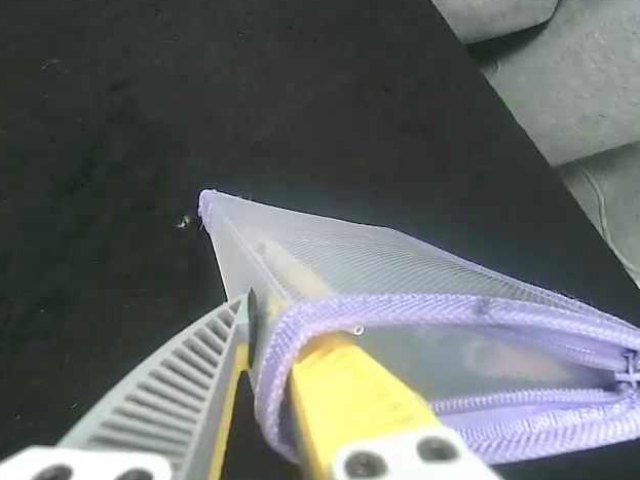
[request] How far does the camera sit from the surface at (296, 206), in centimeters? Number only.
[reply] 31
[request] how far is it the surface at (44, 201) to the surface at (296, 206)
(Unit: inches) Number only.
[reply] 6
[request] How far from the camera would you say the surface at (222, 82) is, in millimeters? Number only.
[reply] 308
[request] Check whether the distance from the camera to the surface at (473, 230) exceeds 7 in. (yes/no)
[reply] Yes
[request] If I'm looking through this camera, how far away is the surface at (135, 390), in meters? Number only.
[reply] 0.09
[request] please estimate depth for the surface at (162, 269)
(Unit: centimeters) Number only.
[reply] 28
